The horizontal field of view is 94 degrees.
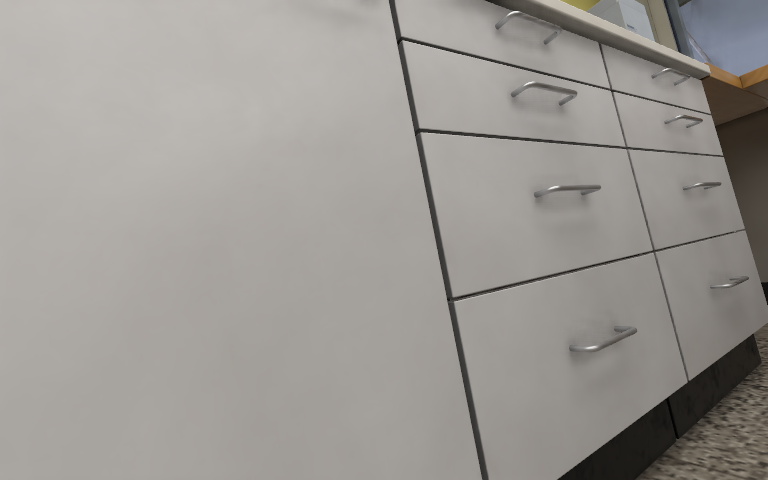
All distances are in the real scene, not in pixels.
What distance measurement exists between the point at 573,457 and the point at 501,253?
11.70 inches

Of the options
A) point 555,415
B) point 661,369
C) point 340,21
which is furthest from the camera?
point 661,369

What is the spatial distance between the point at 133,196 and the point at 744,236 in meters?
1.417

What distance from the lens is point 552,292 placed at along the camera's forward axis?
0.535 meters

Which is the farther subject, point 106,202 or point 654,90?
point 654,90

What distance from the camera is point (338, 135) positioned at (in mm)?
398

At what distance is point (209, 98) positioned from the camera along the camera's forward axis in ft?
1.099

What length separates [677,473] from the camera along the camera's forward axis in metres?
0.622

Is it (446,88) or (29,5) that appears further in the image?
(446,88)

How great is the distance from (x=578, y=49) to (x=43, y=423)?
0.934 m

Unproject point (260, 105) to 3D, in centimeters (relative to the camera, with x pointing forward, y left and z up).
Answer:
(35.9, 12.4, 13.5)

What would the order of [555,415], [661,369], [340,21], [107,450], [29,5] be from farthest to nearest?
[661,369]
[555,415]
[340,21]
[29,5]
[107,450]

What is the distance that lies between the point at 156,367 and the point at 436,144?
0.386 meters

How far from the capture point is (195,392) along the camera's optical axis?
0.286 meters

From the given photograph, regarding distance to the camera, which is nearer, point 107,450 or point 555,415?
point 107,450

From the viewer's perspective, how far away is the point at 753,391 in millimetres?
863

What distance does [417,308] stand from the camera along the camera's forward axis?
408 mm

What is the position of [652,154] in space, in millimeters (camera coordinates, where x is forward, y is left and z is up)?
(803, -603, 192)

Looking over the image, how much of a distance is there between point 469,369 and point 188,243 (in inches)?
13.15

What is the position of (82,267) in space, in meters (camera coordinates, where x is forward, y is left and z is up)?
(0.265, 0.224, -0.020)

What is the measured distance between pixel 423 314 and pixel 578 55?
646mm

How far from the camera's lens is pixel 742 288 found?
0.926 metres

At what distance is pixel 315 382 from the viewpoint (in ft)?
1.100
